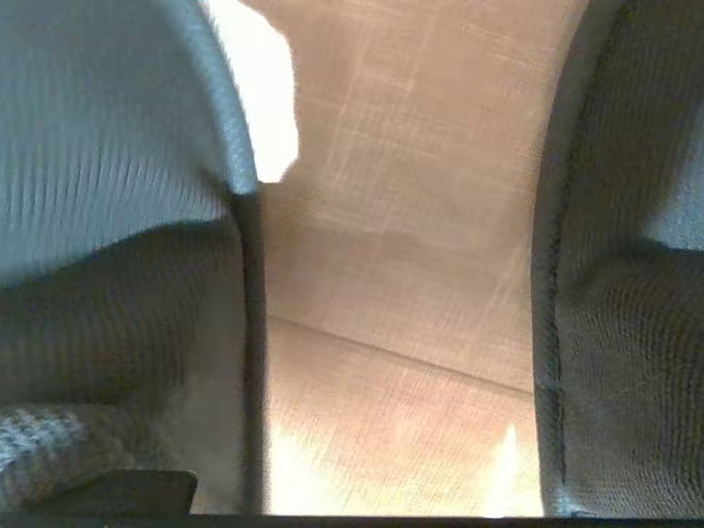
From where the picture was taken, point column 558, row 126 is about 9.5 cm away.
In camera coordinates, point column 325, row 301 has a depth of 12.6 cm.
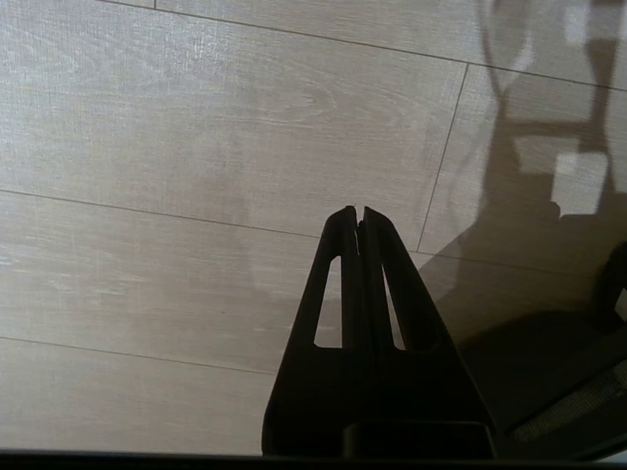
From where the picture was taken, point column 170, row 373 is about 54.8 cm away.
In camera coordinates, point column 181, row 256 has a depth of 48.1 cm.
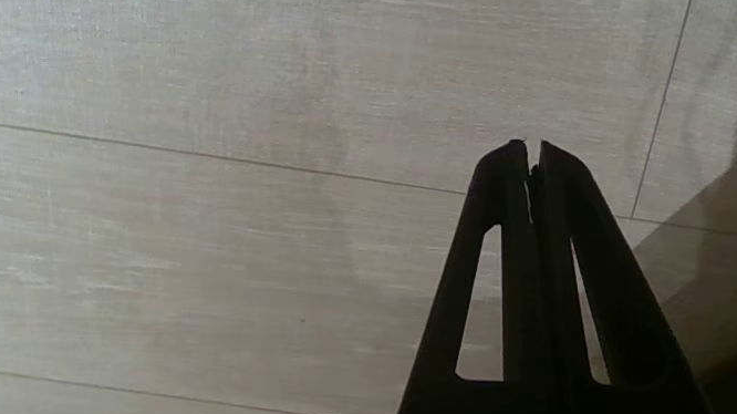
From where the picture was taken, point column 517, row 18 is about 41.0 cm away.
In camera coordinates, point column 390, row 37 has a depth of 42.6 cm.
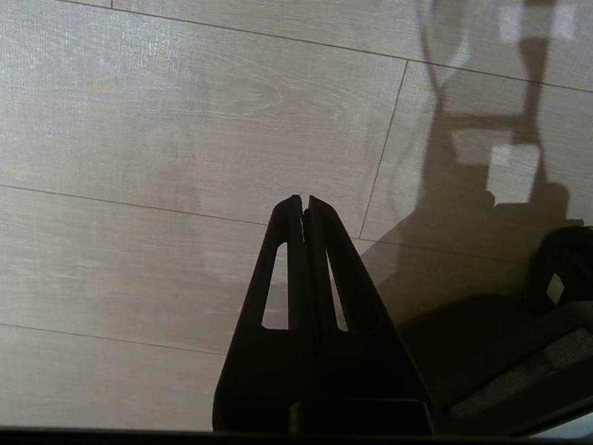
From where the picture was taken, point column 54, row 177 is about 42.9 cm away.
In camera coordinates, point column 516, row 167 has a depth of 45.0 cm.
